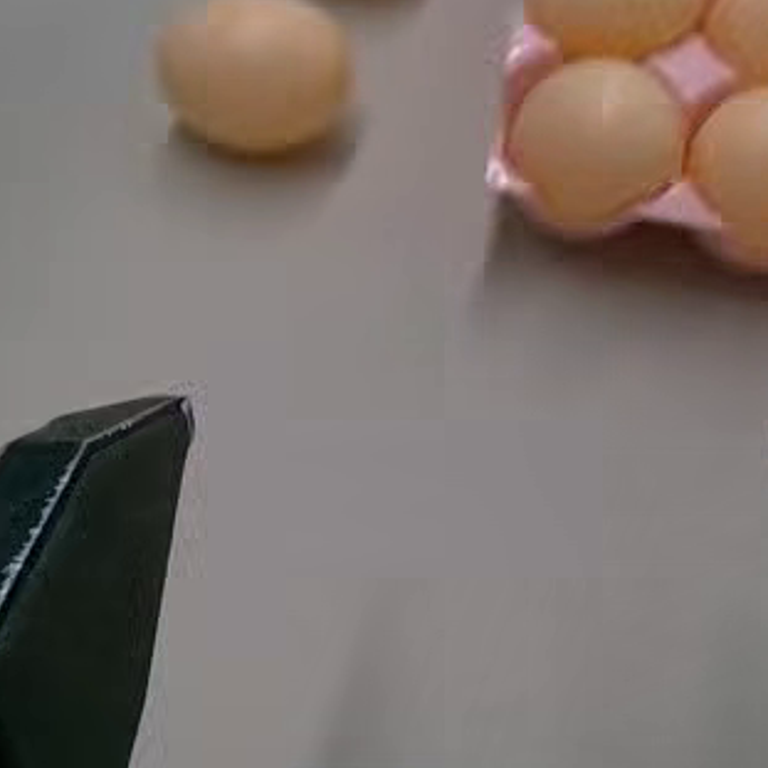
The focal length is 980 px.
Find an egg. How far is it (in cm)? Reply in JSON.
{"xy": [255, 65], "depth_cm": 23.2}
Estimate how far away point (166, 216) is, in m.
0.243
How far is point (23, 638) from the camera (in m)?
0.060
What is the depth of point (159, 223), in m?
0.241
